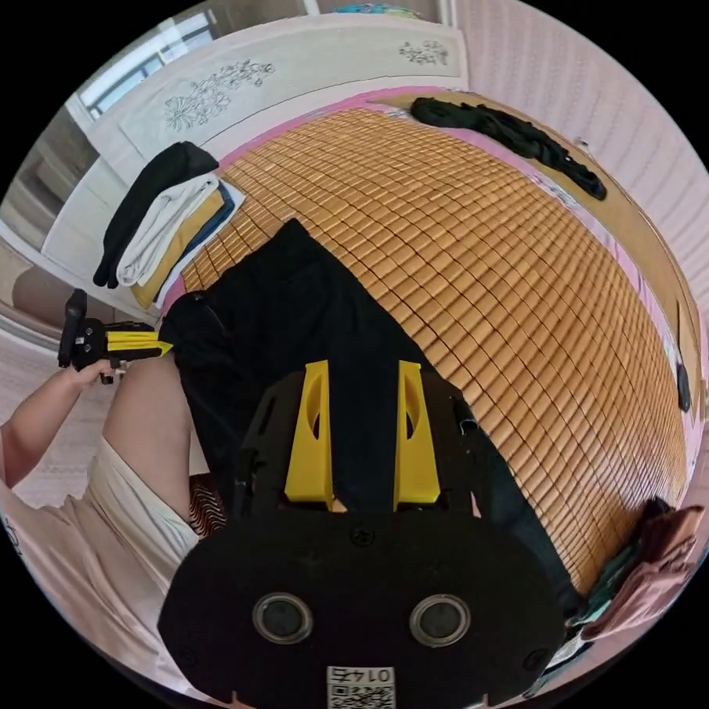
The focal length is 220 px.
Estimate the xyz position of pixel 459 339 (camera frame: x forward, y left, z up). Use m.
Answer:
(0.237, -0.122, 0.018)

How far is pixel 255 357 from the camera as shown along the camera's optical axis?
0.865 feet

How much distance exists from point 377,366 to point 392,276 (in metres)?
0.120

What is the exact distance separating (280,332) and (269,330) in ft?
0.056

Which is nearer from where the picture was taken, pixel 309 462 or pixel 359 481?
pixel 309 462

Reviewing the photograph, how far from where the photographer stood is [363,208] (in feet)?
1.031

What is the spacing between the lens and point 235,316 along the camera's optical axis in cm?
28.1

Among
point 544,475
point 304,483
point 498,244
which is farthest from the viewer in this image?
point 498,244

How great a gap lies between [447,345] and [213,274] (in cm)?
39.0

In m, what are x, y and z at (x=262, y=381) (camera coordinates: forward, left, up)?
(0.257, 0.114, -0.032)

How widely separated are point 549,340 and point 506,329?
7.1 centimetres

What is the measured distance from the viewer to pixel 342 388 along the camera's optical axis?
0.785 feet

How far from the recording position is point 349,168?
0.360 meters

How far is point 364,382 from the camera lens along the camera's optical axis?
237 mm

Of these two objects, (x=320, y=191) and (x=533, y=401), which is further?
(x=320, y=191)

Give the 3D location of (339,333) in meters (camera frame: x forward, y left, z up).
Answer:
(0.256, 0.018, 0.025)

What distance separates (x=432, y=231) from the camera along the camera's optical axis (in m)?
0.282

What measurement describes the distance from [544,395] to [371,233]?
32.1cm

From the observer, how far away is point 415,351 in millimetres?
239

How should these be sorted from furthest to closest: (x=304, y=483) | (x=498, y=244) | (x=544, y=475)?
(x=498, y=244) > (x=544, y=475) > (x=304, y=483)

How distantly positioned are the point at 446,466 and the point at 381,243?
0.299 m

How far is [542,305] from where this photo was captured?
0.232m

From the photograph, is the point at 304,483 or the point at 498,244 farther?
the point at 498,244
